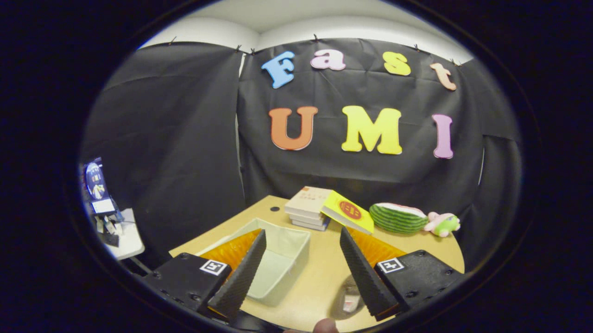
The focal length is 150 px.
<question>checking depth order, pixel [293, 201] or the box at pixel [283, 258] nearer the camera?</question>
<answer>The box at pixel [283, 258] is closer.</answer>
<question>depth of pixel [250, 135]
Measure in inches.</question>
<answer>It's roughly 39.8 in from the lens.</answer>
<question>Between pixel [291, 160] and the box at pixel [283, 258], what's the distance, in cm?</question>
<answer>Roughly 68.4 cm.</answer>
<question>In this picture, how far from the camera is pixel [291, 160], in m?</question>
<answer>Depth: 0.973 m.</answer>
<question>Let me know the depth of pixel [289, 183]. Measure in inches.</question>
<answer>Roughly 39.7 in from the viewpoint.</answer>
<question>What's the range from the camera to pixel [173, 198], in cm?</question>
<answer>66.5 cm.</answer>
